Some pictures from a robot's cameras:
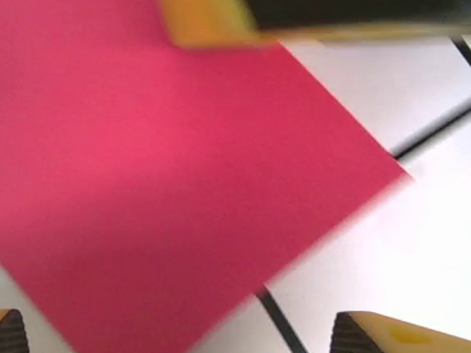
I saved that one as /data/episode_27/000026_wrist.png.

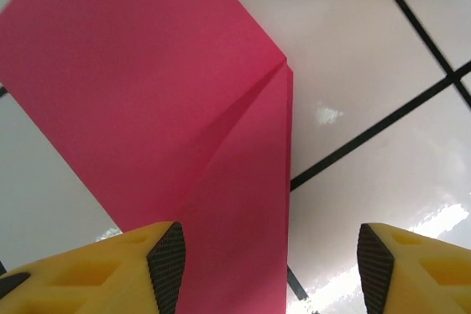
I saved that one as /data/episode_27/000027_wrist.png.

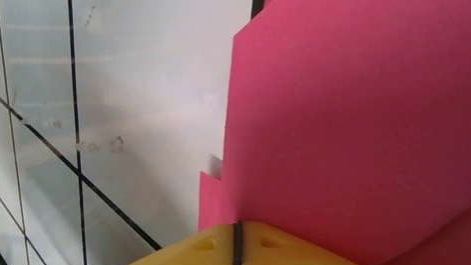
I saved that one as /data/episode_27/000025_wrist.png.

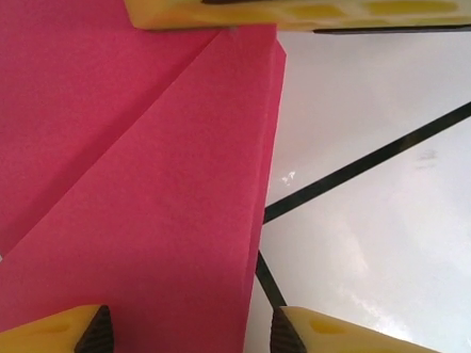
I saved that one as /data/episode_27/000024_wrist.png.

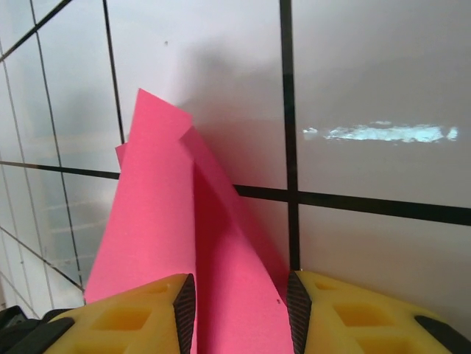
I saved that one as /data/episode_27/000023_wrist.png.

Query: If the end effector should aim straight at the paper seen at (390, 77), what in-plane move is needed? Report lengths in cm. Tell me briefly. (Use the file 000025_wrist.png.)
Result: Correction is 2.4 cm to the right and 4.7 cm up.
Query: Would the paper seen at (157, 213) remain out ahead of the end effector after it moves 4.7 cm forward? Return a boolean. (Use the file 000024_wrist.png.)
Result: False
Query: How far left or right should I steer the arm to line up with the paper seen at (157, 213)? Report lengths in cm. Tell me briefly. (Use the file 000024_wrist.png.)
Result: Something like 0.9 cm to the left.
